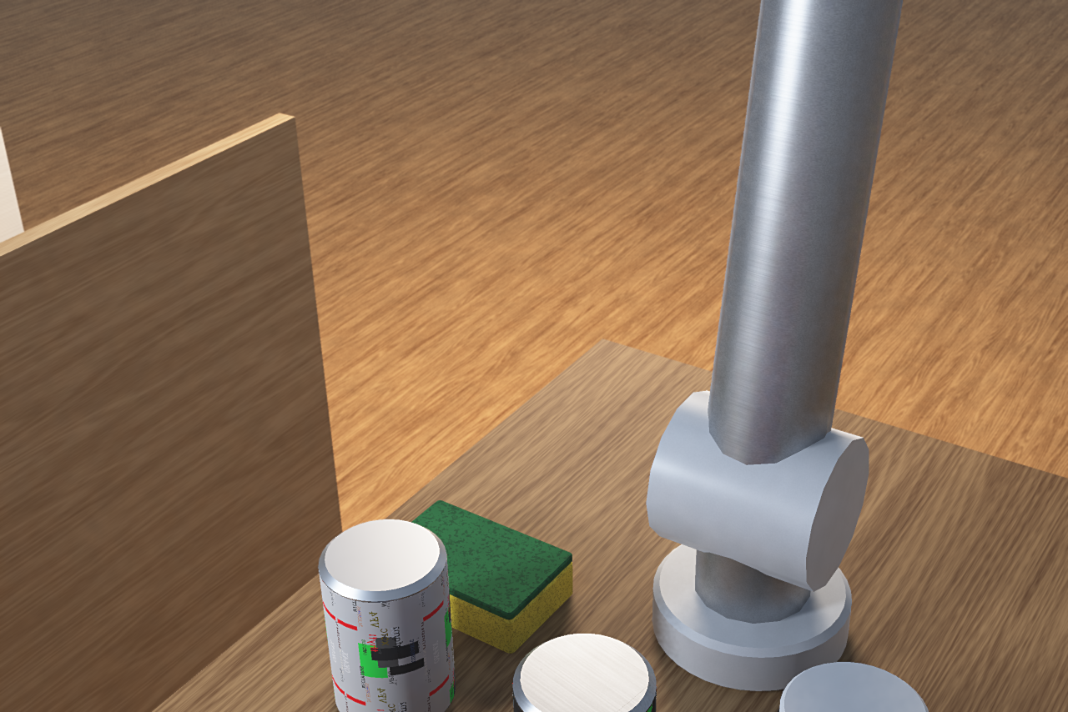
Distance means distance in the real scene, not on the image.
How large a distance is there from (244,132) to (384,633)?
2.182ft

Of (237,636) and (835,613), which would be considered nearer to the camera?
(835,613)

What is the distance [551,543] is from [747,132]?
1.160ft

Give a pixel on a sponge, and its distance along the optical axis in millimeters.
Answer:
(498, 576), 923 millimeters

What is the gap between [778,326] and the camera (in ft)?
2.61

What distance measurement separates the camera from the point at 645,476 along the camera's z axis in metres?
1.07

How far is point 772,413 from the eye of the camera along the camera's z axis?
814 mm

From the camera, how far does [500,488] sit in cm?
106.5

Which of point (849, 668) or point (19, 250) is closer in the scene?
point (849, 668)

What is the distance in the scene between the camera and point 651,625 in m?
0.93

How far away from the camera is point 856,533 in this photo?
1009 millimetres

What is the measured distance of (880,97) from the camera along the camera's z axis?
75.8cm

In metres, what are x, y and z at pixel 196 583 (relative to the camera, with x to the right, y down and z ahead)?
(-0.336, 0.226, 1.423)

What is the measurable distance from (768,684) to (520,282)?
7.327ft

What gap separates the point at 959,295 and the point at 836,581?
2.19m

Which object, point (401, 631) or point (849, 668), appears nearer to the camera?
point (849, 668)

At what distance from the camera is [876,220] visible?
328.9 centimetres

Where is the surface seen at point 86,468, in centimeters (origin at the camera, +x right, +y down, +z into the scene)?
(-39.3, 9.8, 125.5)
